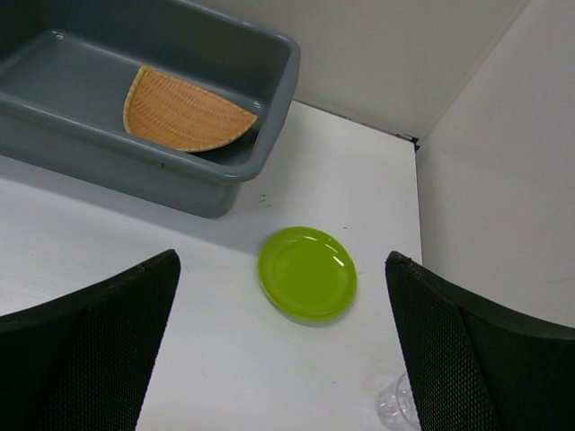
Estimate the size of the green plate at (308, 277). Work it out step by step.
Actual span ≈ 14.7 cm
Edges: (259, 273), (356, 273)
Span in pixels = 356 - 259 = 97 px
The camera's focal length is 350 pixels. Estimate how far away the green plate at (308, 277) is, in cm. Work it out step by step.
Depth = focal length · actual span / span in pixels = 350 · 14.7 / 97 = 53.0 cm
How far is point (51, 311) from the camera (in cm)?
8.3
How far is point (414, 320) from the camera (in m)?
0.11
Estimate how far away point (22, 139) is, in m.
0.45
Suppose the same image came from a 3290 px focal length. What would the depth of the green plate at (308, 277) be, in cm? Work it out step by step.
Depth = focal length · actual span / span in pixels = 3290 · 14.7 / 97 = 498.6 cm
